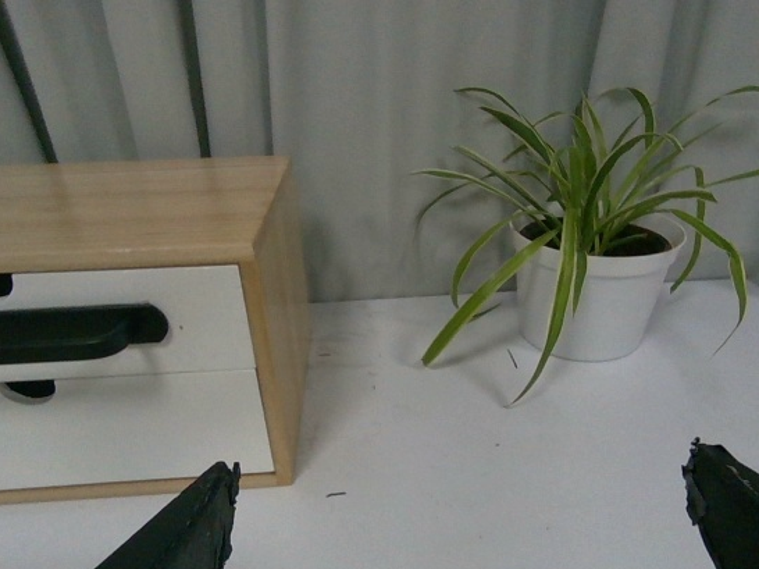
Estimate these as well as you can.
hand lateral shift for the handle (millimetres):
left: 221
the handle ahead of fingertips along the tool axis (millimetres):
223
